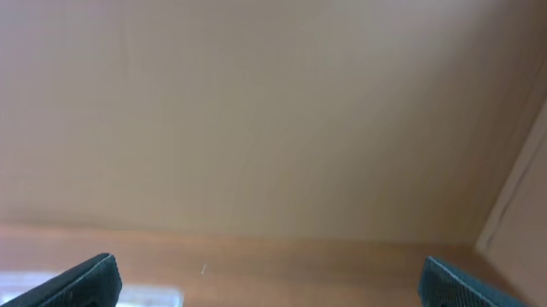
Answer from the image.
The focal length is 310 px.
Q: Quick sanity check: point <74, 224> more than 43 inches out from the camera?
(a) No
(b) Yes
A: a
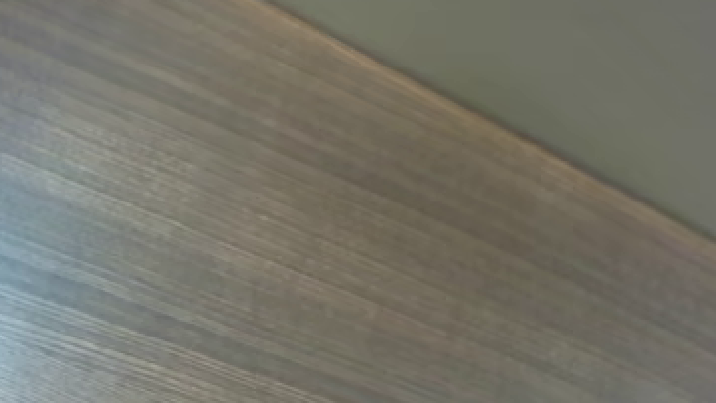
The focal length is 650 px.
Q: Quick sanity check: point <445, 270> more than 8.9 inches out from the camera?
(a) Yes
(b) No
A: a
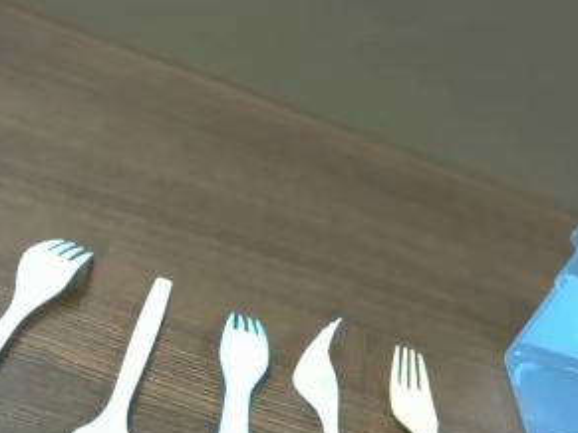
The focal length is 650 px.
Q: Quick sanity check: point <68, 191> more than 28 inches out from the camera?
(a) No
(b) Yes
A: a
